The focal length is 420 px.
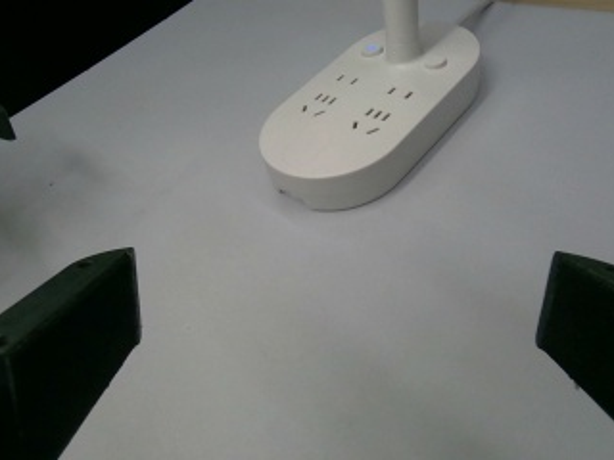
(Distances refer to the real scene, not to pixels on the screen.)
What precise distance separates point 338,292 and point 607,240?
0.133 m

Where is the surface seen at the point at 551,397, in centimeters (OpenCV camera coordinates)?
(9.8, 6.8, 16.9)

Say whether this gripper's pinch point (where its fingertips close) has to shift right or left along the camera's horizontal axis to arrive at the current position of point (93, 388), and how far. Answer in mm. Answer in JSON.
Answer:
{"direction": "left", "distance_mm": 45}

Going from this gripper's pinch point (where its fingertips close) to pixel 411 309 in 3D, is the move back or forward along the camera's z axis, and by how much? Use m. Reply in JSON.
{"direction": "forward", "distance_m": 0.096}

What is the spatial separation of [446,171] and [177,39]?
0.386 m

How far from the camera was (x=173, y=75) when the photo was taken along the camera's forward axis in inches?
17.04

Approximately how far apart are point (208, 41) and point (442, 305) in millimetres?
400

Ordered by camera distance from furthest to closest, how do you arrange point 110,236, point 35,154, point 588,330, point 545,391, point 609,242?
1. point 35,154
2. point 110,236
3. point 609,242
4. point 545,391
5. point 588,330

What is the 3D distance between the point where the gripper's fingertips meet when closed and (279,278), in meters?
0.131

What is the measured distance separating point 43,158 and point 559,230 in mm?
433

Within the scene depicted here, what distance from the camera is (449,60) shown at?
27.7 centimetres

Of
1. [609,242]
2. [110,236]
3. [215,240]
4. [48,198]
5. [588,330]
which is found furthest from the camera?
[48,198]

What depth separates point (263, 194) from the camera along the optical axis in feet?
0.941

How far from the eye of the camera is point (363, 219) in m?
0.250

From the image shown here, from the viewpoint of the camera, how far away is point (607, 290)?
7.6 cm

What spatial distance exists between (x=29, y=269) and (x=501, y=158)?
333 mm

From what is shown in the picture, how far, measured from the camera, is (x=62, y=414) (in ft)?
0.219

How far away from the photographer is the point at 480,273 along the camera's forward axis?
21.1 centimetres

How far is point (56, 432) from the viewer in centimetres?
6.6

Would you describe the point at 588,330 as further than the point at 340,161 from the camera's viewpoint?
No

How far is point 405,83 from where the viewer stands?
0.272 metres

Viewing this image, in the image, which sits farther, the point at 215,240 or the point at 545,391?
the point at 215,240

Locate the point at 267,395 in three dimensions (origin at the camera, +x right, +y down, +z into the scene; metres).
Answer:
(-0.019, 0.080, 0.199)

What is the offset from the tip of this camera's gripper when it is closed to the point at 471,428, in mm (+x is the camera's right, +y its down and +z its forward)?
(61, 74, 57)

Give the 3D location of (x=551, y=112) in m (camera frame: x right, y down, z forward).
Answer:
(0.154, -0.074, 0.266)

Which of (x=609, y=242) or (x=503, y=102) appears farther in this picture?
(x=503, y=102)

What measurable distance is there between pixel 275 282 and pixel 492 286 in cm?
11.3
